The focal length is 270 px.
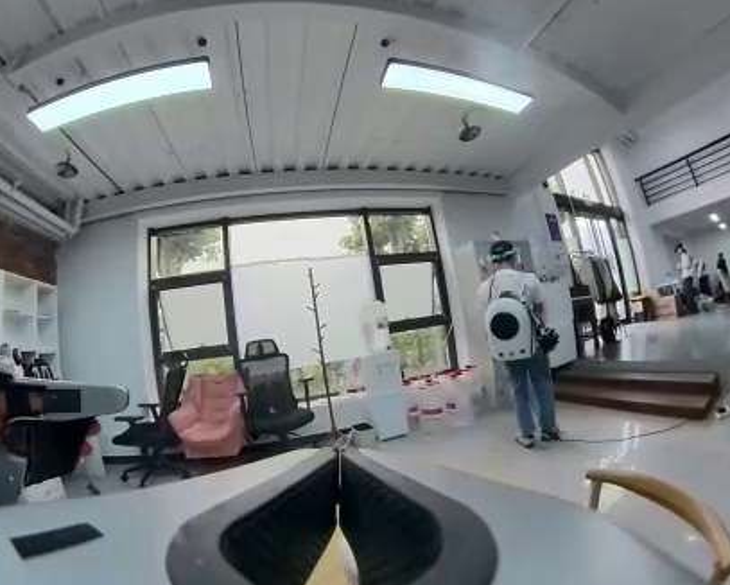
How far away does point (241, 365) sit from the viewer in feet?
7.878

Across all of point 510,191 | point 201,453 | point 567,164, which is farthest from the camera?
point 510,191

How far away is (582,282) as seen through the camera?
3781mm

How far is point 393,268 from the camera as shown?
3409 millimetres

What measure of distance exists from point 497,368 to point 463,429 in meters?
0.772

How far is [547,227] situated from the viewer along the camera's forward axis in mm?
3832

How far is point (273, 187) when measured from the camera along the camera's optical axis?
9.001 feet

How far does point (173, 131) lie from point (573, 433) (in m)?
4.148

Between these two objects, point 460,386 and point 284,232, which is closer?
point 460,386

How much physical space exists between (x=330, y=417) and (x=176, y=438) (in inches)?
53.75

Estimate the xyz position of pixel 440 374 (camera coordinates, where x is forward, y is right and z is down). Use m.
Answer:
(2.929, 0.863, 0.911)

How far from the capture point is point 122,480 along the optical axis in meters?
1.491

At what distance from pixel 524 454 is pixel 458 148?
10.074ft

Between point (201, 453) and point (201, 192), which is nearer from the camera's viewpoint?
point (201, 453)

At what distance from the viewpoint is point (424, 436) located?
2.310 metres

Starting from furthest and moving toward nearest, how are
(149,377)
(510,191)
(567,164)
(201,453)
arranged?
(510,191)
(567,164)
(149,377)
(201,453)

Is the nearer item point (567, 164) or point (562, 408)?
point (562, 408)

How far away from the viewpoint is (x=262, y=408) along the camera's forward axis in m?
2.302

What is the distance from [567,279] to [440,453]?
138.79 inches

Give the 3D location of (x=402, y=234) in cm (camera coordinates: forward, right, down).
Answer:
(353.4, 49.8, -76.8)

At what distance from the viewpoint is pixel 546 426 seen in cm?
174.3

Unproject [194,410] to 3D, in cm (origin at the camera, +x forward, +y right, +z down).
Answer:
(202.9, -154.6, 106.1)

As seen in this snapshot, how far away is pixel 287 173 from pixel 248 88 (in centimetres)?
117.8
